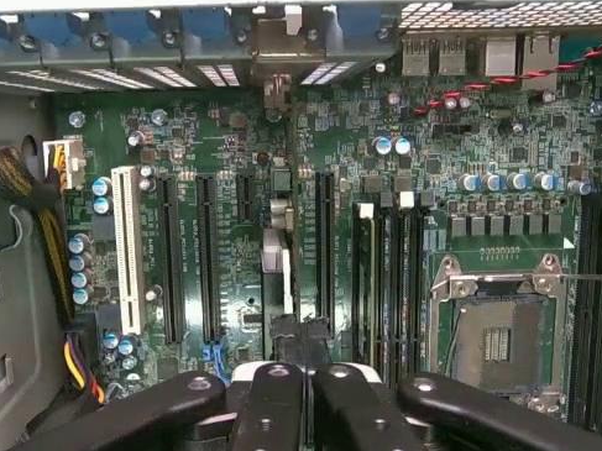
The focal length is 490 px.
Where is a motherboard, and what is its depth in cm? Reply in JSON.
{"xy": [402, 209], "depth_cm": 24.8}
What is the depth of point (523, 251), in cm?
26.4
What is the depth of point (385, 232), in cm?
25.6
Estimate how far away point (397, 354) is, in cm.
26.8
